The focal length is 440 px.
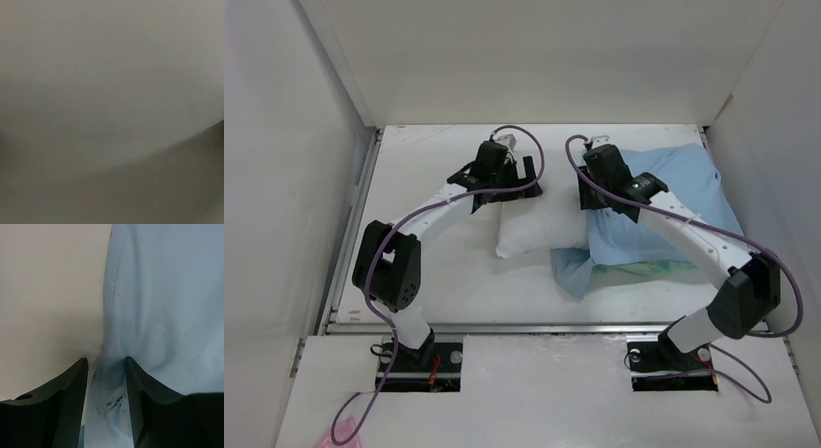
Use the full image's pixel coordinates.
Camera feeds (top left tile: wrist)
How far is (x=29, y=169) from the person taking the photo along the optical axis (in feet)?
0.50

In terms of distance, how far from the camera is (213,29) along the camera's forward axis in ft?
0.43

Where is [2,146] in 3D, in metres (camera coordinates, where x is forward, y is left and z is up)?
(0.148, 0.036, -0.011)

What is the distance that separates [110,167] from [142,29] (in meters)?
0.05

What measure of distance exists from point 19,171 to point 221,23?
0.272ft

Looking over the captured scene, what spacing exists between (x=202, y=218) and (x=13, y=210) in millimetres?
68

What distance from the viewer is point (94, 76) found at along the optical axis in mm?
135

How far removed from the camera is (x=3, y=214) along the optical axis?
160 millimetres

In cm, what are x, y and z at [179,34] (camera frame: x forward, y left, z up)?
(13.1, -2.0, 2.4)

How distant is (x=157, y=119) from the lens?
0.14 m

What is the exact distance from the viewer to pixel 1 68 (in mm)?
135

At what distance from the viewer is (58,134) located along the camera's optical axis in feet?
0.47

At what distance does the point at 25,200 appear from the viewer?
157 millimetres

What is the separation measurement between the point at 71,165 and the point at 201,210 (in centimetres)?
5.0

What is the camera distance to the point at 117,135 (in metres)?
0.14

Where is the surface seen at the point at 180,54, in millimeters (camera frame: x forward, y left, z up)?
(133, -21, 18)

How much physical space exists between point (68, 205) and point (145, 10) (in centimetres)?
7.4

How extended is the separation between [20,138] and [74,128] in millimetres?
18
